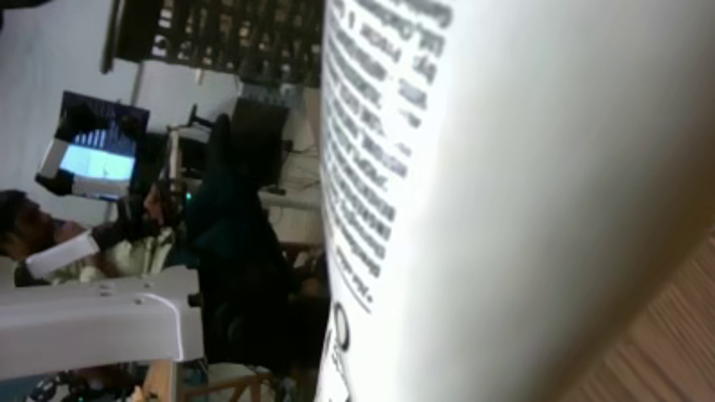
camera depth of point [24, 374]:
44.1 cm
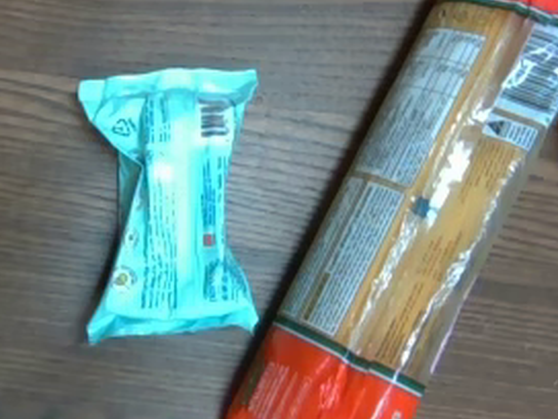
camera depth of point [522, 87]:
32.9 cm
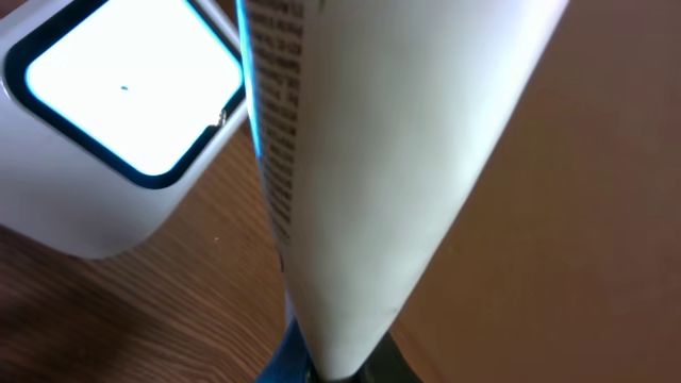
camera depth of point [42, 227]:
15.5 cm
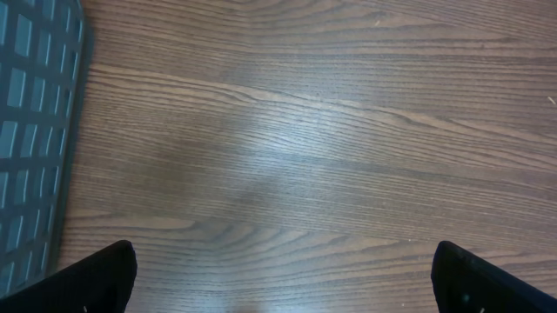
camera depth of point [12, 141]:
20.9 cm
